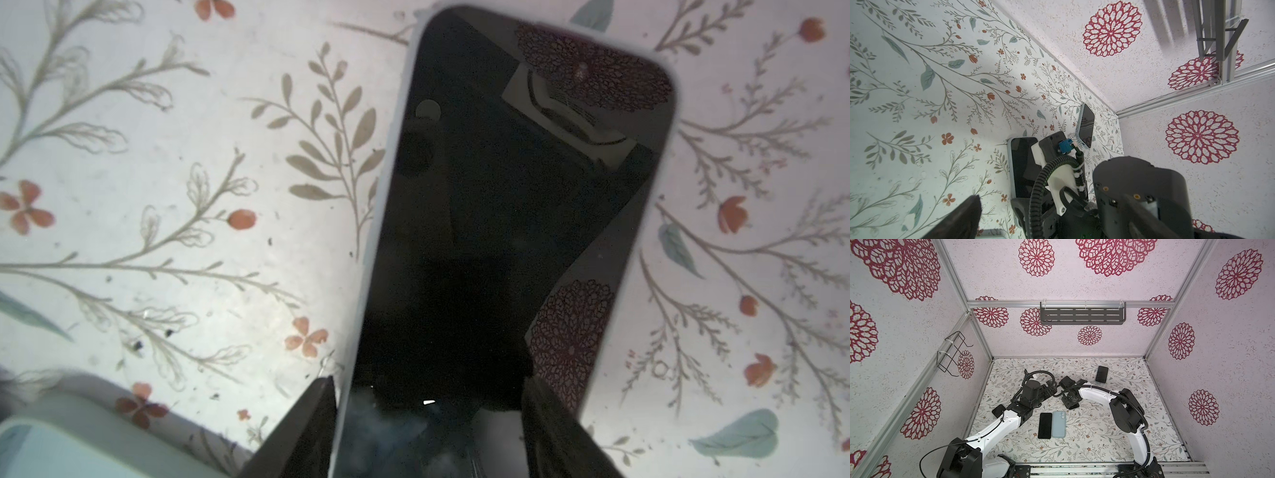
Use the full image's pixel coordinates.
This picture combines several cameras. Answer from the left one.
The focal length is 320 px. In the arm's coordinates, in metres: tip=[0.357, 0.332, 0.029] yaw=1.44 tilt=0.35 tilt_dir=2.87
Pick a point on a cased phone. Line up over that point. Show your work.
Cased phone: at (512, 233)
Spot straight below the gripper: (426, 375)
Offset right in the picture ≈ 0.027 m
Offset up in the picture ≈ 0.044 m
Picture right, in the arm's axes = (cos(yaw), sin(yaw)) = (cos(1.44), sin(1.44)) = (0.130, 0.991)
Picture up, in the arm's axes = (-sin(yaw), cos(yaw)) = (-0.991, 0.130)
Move = offset right * picture right + offset up * picture up = 0.027 * (0.130, 0.991) + 0.044 * (-0.991, 0.130) = (-0.040, 0.032) m
Goal = tip + move = (0.357, 0.332) + (-0.040, 0.032) = (0.317, 0.364) m
Distance to move = sqrt((-0.040)^2 + 0.032^2) = 0.051 m
Already lined up (within 0.02 m)? 0.051 >= 0.02, so no
